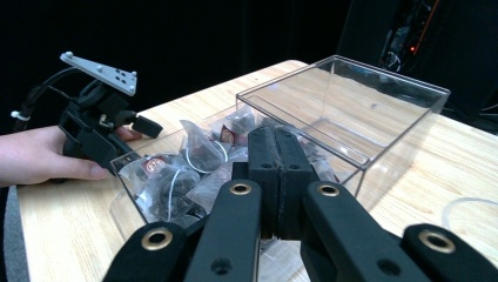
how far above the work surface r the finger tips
I'd estimate 6.7 inches.

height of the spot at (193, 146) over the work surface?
Its height is 4.1 inches.

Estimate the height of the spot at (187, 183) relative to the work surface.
Its height is 3.6 inches.

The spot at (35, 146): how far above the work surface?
Its height is 2.4 inches.

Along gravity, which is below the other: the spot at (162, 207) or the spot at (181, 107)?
The spot at (181, 107) is lower.

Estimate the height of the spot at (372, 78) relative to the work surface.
It's 3.8 inches up.

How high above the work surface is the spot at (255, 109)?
It's 4.2 inches up.

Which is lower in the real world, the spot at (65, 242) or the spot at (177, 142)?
It's the spot at (65, 242).

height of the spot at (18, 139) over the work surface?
It's 2.7 inches up.

